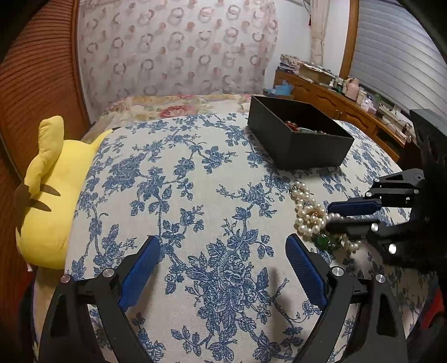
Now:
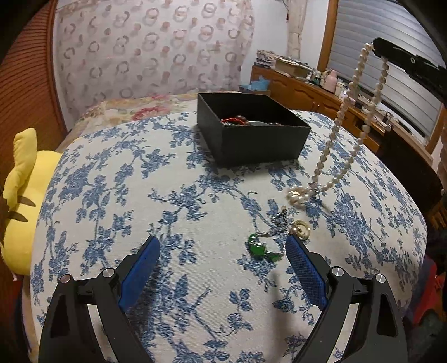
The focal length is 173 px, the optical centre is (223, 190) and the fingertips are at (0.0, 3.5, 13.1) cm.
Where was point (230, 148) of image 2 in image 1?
[294, 152]
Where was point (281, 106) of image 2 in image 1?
[325, 115]
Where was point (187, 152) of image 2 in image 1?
[246, 152]
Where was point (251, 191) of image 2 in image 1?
[309, 193]
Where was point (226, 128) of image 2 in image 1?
[294, 134]
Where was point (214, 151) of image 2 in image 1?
[275, 154]
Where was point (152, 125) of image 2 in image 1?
[202, 122]
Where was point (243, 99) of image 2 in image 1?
[291, 106]
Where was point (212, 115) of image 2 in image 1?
[276, 120]
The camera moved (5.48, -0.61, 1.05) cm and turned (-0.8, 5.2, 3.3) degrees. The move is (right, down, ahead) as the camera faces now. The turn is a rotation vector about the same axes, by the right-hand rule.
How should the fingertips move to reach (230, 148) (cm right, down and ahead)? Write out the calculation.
Same point in image 1: (294, 152)
Lens distortion: too large to triangulate
Estimated depth: about 18.5 cm
Right of the camera = (x - centre x) * depth / focal length = (230 - 223) * 18.5 / 173 = 0.7 cm
Down from the camera = (y - centre y) * depth / focal length = (148 - 190) * 18.5 / 173 = -4.5 cm
From the fingertips = (right, down, depth) - fingertips = (0.7, -4.5, 18.5) - (0.0, 3.5, 13.1) = (0.7, -8.0, 5.4) cm
Between the fingers? no
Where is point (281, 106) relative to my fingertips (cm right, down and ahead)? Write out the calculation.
Same point in image 1: (325, 115)
Lens distortion: too large to triangulate
Estimated depth: about 24.4 cm
Right of the camera: about 9.4 cm
Down from the camera: about -13.6 cm
From the fingertips = (right, down, depth) - fingertips = (9.4, -13.6, 24.4) - (0.0, 3.5, 13.1) = (9.4, -17.1, 11.3) cm
Between the fingers? no
